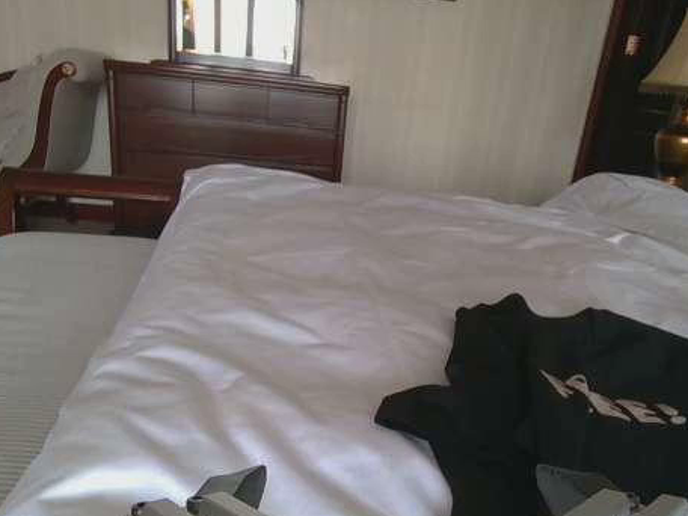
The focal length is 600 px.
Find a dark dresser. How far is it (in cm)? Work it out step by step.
Position in the image: (181, 118)
Edges: (109, 117), (343, 130)
Apparent size = √((343 − 109)² + (130 − 117)²) = 234 px
Physical size ≈ 114.1 cm
Distance = focal length × physical size ÷ apparent size = 600 × 114.1 ÷ 234 = 292.6 cm
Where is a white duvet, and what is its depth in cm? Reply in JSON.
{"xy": [296, 299], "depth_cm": 74.7}
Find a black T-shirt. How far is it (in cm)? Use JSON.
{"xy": [601, 393], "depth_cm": 60.3}
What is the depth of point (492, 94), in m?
3.580
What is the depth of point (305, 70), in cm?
335.6
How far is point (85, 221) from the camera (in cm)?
338.9
